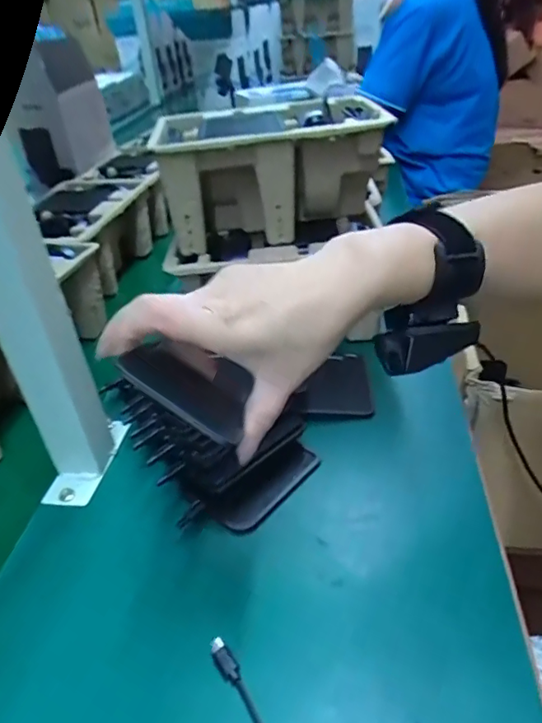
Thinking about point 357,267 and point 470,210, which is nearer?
point 357,267

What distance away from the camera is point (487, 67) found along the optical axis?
42.87 inches

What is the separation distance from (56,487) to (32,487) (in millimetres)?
90

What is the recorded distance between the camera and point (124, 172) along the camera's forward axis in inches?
35.13

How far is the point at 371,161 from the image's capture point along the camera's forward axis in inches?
20.42

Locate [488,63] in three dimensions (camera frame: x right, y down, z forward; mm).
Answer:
(450, -614, 1092)

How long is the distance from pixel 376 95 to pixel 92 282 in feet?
2.614

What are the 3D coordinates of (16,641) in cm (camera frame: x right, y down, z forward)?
(-16.3, 17.9, 33.9)

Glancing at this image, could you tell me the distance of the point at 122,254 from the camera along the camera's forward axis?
0.808 meters

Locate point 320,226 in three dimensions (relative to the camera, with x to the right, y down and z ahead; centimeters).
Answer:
(5.6, -15.6, 60.8)

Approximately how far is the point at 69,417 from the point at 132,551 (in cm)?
11.3

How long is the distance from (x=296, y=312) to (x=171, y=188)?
0.879 feet

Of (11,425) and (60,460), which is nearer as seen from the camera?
(60,460)

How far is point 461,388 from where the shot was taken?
1.584 ft

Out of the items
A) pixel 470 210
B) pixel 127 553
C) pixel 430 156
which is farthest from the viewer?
pixel 430 156

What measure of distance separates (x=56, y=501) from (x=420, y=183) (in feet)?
3.337

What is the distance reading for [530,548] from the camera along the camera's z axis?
20.79 inches

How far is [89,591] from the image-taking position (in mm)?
367

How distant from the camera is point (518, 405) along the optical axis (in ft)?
1.489

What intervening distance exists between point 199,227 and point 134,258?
0.352m

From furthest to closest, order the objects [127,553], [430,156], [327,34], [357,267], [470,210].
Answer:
[327,34], [430,156], [127,553], [470,210], [357,267]

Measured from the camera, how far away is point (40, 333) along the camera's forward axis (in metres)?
0.370

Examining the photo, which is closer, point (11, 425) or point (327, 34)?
point (11, 425)
